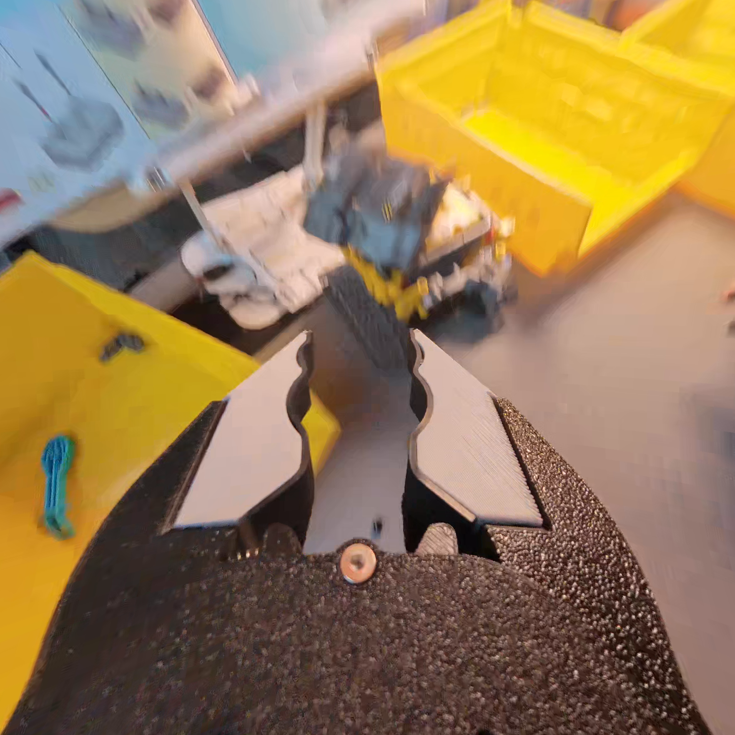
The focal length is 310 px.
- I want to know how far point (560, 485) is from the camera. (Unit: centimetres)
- 7.0 centimetres
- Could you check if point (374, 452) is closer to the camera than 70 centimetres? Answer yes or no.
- yes
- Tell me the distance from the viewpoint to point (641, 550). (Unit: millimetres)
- 241 millimetres
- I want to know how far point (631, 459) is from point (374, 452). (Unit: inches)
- 8.7 inches
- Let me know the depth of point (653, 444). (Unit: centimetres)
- 27.0 centimetres
